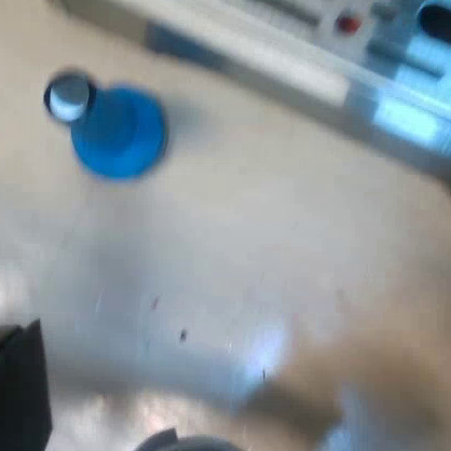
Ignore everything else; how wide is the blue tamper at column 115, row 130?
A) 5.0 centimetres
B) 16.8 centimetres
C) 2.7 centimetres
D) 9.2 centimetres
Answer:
A)
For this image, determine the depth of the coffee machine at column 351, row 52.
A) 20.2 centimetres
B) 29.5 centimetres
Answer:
B)
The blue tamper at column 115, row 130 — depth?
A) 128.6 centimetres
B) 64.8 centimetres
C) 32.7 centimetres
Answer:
C)
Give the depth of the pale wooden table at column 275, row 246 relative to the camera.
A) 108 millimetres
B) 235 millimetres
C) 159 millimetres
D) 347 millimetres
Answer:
D)
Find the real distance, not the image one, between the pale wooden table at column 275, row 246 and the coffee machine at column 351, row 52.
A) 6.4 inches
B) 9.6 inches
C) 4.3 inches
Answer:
C)
